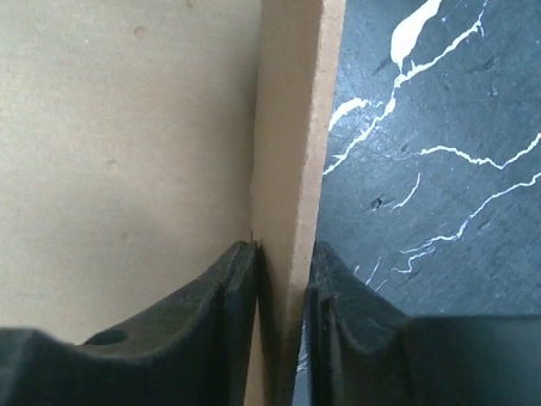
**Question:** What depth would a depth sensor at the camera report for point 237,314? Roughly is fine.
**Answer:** about 0.09 m

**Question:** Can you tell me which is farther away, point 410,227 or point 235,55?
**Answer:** point 410,227

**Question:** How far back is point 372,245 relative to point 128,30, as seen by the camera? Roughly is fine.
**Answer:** about 0.03 m

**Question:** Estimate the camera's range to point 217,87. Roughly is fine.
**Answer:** about 0.15 m

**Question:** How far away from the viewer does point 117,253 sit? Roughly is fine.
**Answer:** about 0.16 m

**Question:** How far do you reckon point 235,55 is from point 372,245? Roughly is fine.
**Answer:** about 0.08 m

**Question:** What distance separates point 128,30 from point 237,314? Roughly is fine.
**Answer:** about 0.09 m

